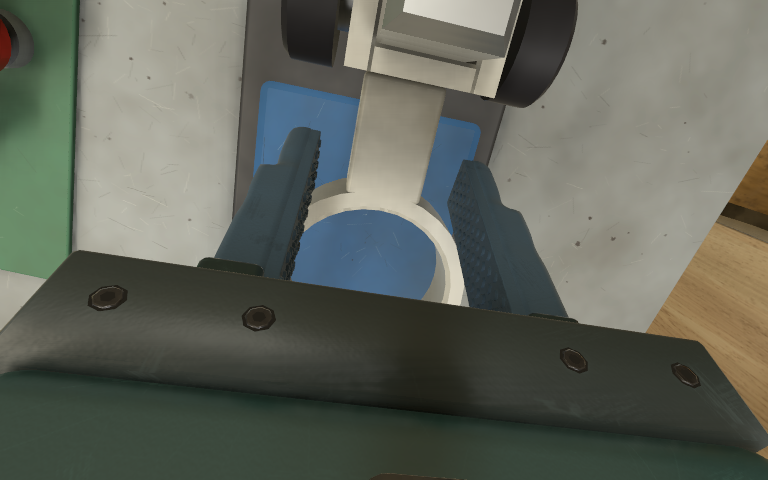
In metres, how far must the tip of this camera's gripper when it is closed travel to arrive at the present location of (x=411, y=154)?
0.019

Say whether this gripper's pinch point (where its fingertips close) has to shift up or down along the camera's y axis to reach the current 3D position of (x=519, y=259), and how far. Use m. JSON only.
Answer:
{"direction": "down", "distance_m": 0.032}

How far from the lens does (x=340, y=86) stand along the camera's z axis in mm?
300

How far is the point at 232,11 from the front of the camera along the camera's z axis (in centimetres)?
29.3

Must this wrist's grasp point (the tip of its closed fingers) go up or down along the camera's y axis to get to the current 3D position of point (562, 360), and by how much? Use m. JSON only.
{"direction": "down", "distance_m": 0.046}

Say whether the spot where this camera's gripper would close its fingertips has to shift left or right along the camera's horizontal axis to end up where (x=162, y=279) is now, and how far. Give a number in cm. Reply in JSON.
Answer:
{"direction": "left", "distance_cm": 3.5}

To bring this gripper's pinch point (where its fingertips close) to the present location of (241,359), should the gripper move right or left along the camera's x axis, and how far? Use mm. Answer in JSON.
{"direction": "left", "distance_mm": 20}

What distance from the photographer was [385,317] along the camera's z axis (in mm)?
65

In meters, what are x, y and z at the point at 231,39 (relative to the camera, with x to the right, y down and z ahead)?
(-0.113, -0.148, 0.299)

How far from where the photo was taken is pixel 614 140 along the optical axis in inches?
13.68

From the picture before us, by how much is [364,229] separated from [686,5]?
0.304 meters

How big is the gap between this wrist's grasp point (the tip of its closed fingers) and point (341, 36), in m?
0.184

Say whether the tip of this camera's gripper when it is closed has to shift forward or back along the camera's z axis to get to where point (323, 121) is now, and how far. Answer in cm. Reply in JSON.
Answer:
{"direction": "forward", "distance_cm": 15.7}

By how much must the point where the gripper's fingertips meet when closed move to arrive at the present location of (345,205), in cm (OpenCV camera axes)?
(-1.8, 1.2, 2.1)

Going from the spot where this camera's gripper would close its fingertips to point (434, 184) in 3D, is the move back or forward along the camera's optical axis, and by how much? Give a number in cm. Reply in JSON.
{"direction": "forward", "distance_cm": 18.2}

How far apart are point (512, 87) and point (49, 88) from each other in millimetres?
338

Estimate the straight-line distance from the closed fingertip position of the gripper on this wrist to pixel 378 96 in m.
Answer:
0.029

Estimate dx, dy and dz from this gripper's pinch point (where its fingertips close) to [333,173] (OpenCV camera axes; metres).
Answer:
(-0.042, -0.027, 0.173)

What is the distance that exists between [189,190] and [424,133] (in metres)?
0.252

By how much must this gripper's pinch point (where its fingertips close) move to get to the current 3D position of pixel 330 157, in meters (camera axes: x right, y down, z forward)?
(-0.043, -0.038, 0.168)
